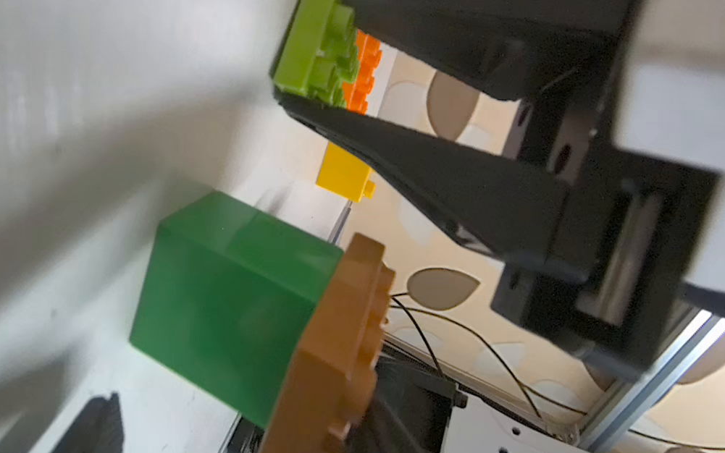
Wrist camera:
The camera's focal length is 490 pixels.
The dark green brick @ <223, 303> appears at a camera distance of 104 mm.
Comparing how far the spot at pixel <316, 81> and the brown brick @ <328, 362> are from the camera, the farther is the spot at pixel <316, 81>.
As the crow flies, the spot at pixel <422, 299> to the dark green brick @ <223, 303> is 693 mm.
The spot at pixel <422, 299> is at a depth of 785 mm.
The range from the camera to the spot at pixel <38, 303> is 69 mm.
